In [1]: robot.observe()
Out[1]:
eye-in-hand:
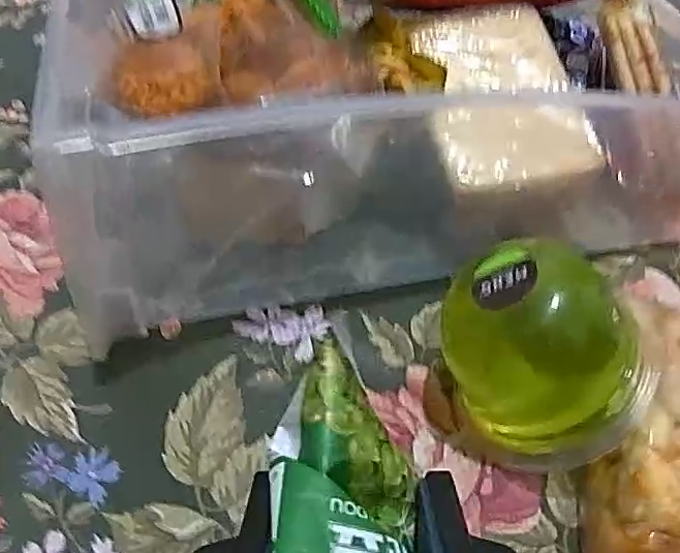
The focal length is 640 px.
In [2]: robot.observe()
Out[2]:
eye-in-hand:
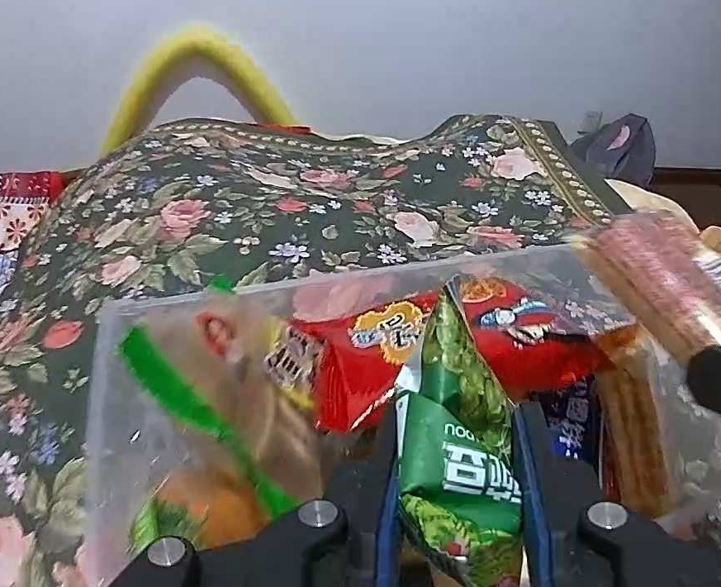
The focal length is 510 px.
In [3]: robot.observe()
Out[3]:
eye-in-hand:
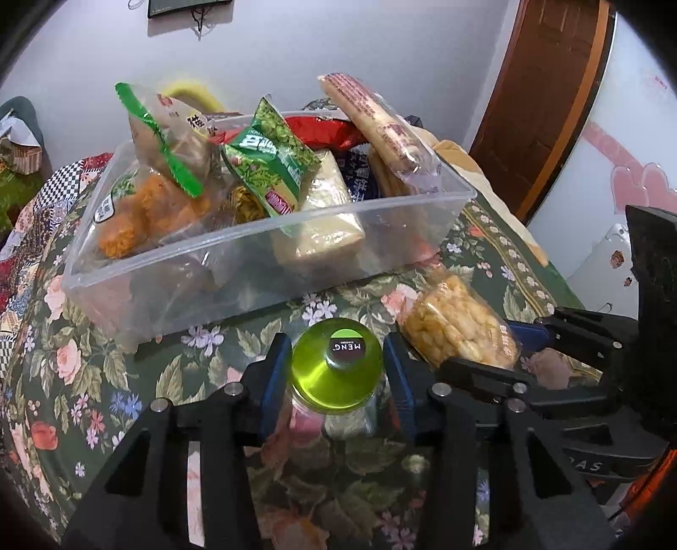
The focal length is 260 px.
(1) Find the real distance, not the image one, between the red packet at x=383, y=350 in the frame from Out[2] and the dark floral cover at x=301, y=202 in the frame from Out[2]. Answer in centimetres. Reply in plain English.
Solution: The segment joining the red packet at x=383, y=350 in the frame from Out[2] and the dark floral cover at x=301, y=202 in the frame from Out[2] has a length of 24.6 centimetres.
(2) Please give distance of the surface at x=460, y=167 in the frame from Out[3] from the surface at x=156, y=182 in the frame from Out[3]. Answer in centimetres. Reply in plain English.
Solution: The distance separating the surface at x=460, y=167 in the frame from Out[3] and the surface at x=156, y=182 in the frame from Out[3] is roughly 40.0 centimetres.
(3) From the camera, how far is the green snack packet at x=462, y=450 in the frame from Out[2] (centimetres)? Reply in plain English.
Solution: The green snack packet at x=462, y=450 in the frame from Out[2] is at a depth of 9.6 centimetres.
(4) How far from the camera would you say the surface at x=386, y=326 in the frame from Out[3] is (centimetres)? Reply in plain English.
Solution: Relative to the camera, the surface at x=386, y=326 in the frame from Out[3] sits at a depth of 16.0 centimetres.
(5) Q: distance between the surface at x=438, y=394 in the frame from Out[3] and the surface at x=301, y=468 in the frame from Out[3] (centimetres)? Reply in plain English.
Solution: The actual distance between the surface at x=438, y=394 in the frame from Out[3] and the surface at x=301, y=468 in the frame from Out[3] is close to 8.1 centimetres.
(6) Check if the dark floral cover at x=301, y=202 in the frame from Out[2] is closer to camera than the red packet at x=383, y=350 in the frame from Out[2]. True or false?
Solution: false
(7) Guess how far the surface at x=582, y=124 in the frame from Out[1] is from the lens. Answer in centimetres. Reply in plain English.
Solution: The surface at x=582, y=124 in the frame from Out[1] is at a depth of 17.0 centimetres.
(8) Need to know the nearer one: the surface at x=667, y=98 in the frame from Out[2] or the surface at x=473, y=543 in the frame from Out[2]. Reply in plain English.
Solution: Of the surface at x=667, y=98 in the frame from Out[2] and the surface at x=473, y=543 in the frame from Out[2], the one in front from the camera's view is the surface at x=473, y=543 in the frame from Out[2].
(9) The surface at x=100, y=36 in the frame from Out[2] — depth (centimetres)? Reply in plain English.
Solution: Measured from the camera, the surface at x=100, y=36 in the frame from Out[2] is 109.1 centimetres away.
